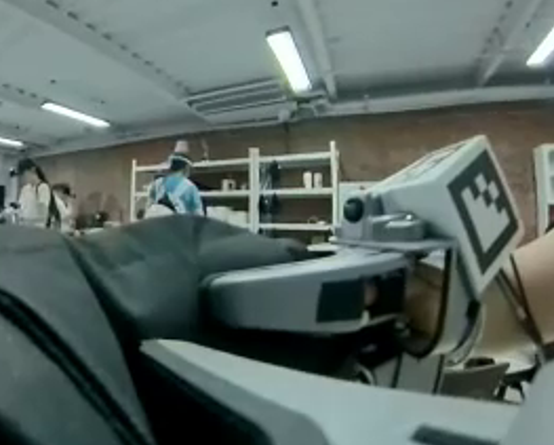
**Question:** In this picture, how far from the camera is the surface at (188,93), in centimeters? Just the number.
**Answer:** 416.5

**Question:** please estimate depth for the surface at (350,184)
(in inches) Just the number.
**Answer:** 159.1

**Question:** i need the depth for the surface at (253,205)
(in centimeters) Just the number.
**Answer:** 426.3

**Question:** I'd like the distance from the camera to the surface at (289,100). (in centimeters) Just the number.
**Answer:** 427.6

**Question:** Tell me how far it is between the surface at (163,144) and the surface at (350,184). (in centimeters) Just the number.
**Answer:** 260.6

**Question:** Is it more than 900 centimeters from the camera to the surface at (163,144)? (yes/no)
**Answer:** no

